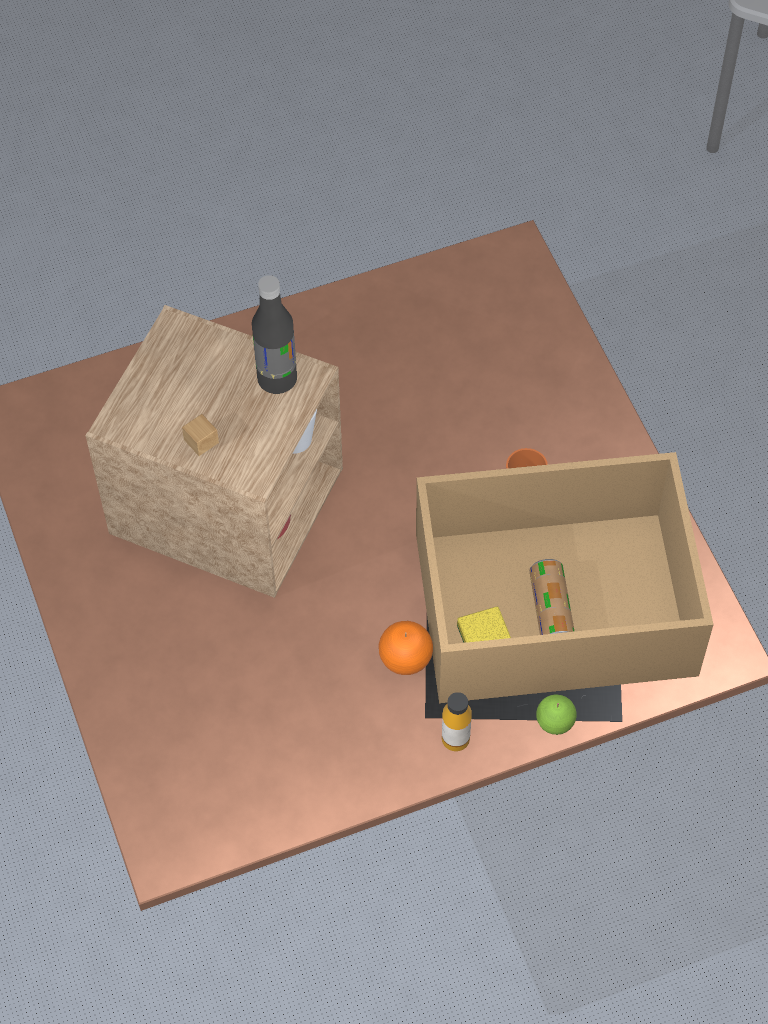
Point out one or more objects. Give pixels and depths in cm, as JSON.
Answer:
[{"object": "cube", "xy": [200, 434], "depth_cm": 299.6}, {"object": "can", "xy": [551, 597], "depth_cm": 315.8}]

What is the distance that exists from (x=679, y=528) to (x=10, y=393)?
3.716 feet

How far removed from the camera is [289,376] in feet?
10.008

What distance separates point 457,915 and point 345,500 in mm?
894

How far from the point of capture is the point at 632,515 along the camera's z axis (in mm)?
3285

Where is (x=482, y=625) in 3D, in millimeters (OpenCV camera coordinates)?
(151, 174, 3166)

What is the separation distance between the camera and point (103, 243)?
4.553m

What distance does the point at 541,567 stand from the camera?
10.456 ft

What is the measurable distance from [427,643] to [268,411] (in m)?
0.424

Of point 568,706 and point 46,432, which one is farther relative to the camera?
point 46,432

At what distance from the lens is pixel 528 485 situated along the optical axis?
10.399 ft

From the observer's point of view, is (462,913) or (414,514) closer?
(414,514)

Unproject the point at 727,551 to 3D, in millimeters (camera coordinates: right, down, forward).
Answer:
(690, 79, 4142)

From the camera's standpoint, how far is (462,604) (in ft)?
10.540

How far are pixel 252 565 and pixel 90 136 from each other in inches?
73.67

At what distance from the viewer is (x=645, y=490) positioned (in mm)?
3222

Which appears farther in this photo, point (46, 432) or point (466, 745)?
point (46, 432)

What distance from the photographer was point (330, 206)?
4.603 metres
